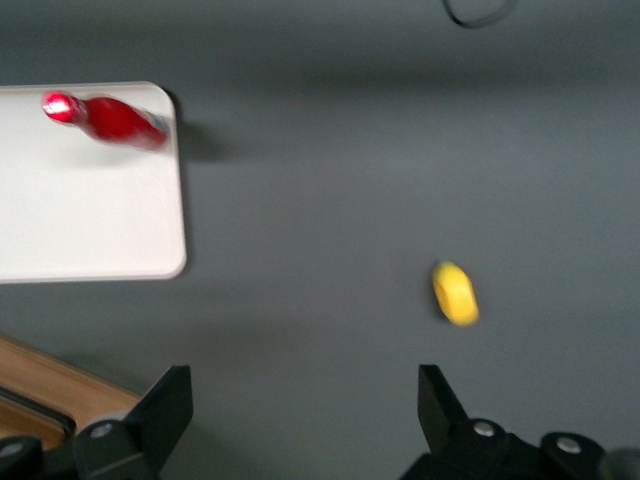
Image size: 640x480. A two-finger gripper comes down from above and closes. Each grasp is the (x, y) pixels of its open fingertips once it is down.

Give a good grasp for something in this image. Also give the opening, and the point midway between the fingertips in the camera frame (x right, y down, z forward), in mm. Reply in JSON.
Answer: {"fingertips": [[432, 298], [473, 288]], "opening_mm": 56, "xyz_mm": [174, 71, 521]}

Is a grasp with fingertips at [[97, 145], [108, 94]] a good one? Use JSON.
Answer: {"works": false, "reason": "slips"}

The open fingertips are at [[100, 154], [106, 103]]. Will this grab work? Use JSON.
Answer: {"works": false, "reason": "slips"}

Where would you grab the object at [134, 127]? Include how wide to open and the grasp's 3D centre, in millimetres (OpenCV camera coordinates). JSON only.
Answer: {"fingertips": [[82, 140], [92, 90]], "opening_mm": 49, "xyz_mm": [-229, -121, 368]}

